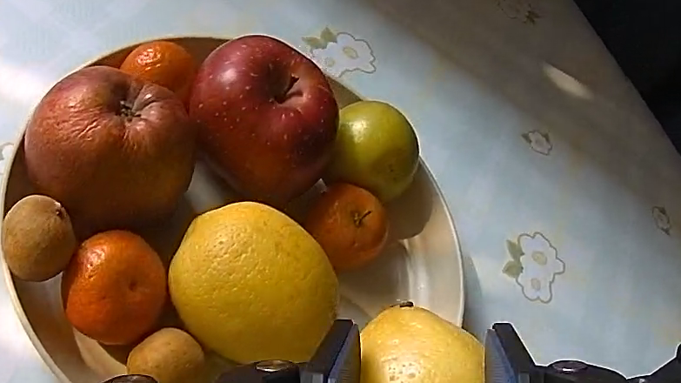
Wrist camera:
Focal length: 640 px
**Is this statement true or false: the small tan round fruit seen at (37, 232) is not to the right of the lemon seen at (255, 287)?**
True.

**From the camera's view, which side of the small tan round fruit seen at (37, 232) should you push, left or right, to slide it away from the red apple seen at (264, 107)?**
Right.

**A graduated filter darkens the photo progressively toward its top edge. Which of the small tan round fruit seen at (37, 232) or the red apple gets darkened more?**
The red apple.

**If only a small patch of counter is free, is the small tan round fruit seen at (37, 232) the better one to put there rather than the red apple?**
Yes.

